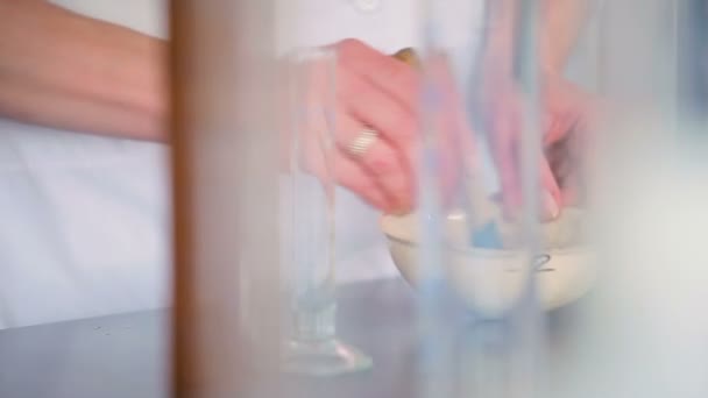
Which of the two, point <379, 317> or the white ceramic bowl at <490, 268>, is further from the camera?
Point <379, 317>.
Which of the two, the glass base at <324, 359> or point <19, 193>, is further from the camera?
Point <19, 193>.
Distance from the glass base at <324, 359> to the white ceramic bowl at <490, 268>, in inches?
6.7in.
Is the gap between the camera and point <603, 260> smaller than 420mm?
No.
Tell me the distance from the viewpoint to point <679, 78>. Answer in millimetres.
814mm.
